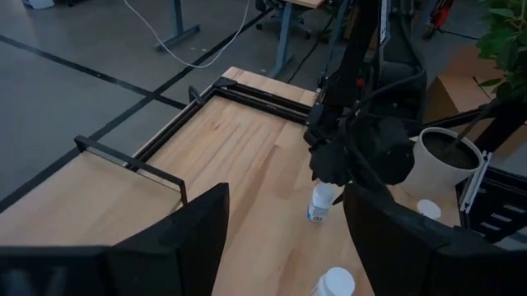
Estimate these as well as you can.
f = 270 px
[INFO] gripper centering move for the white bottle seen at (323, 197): right by 10 centimeters and down by 21 centimeters
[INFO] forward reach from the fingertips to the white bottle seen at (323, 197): 36 centimeters
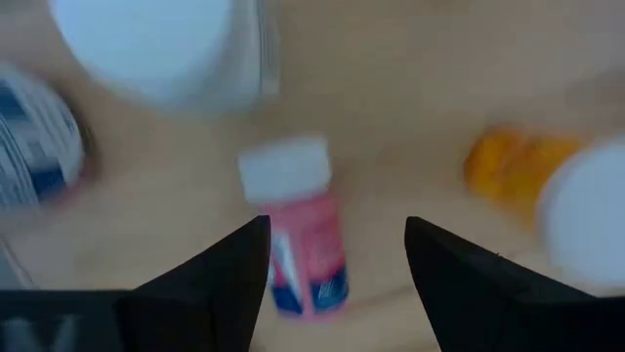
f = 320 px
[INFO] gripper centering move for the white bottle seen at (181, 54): left by 4 centimeters and up by 6 centimeters
